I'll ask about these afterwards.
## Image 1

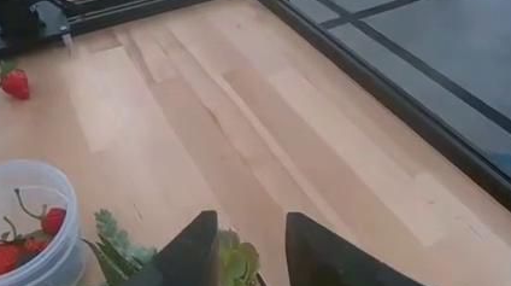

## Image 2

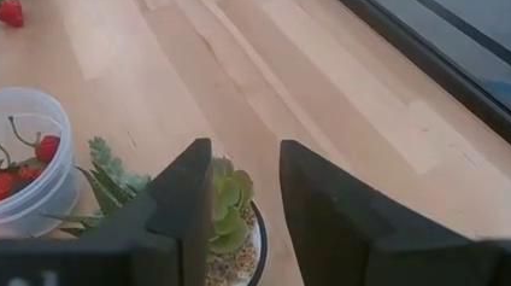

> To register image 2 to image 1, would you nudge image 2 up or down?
Down.
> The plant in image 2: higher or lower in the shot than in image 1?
Higher.
